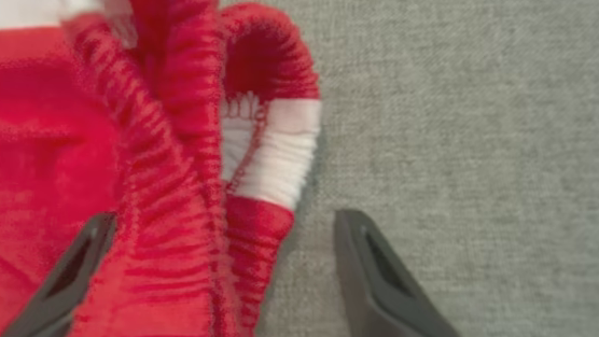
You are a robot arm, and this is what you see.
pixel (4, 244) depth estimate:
93mm
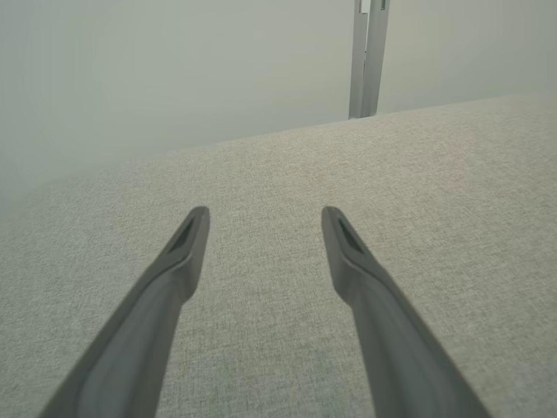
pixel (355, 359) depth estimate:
151mm
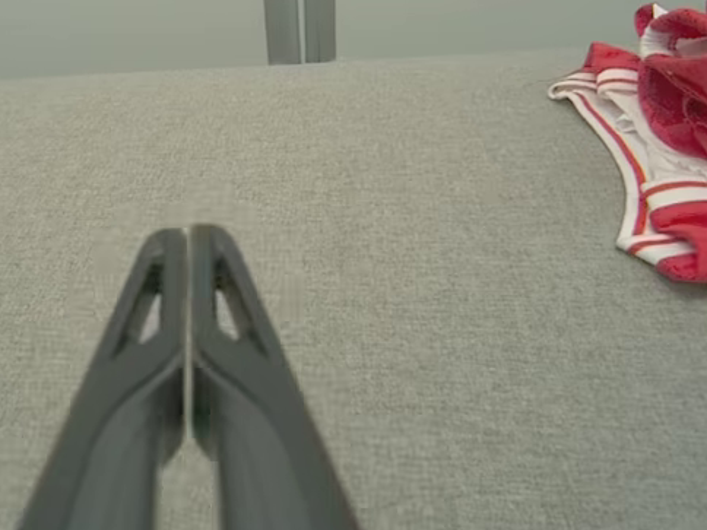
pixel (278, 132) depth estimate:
386mm
